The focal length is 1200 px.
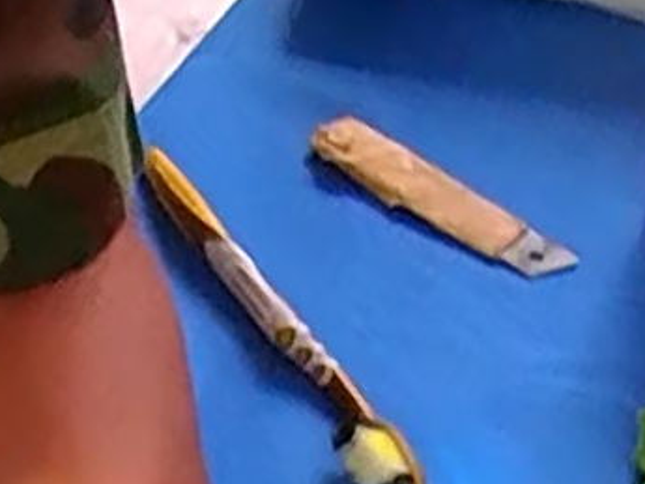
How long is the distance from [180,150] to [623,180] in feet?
0.532

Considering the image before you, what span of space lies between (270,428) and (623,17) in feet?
0.785

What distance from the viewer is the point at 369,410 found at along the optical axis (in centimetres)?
36.2

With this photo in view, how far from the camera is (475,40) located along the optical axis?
0.511 metres

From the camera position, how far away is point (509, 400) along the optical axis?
1.193 ft

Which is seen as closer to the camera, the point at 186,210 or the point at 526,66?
the point at 186,210

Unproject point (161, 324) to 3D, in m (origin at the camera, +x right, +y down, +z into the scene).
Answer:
(-0.044, 0.023, 0.333)

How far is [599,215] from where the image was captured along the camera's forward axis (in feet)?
1.402

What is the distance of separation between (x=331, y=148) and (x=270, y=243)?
5.9 cm

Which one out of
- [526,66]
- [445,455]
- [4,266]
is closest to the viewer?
[4,266]

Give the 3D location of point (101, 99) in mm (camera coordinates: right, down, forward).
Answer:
(-56, -36, 319)

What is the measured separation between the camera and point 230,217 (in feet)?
1.381

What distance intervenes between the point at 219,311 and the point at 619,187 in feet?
0.499

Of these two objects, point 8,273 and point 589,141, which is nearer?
point 8,273

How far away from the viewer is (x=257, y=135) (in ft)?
1.523

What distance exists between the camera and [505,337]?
15.08 inches

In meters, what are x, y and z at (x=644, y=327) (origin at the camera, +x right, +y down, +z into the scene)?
(0.104, 0.028, 0.382)

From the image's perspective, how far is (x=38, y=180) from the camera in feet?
1.025

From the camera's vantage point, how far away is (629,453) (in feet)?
1.143

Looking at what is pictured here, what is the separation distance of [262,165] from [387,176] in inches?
1.83

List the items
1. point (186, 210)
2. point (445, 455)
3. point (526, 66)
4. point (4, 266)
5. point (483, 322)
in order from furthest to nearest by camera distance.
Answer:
point (526, 66) > point (186, 210) > point (483, 322) > point (445, 455) > point (4, 266)

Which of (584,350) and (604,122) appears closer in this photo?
(584,350)

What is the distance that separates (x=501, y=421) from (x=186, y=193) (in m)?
0.144
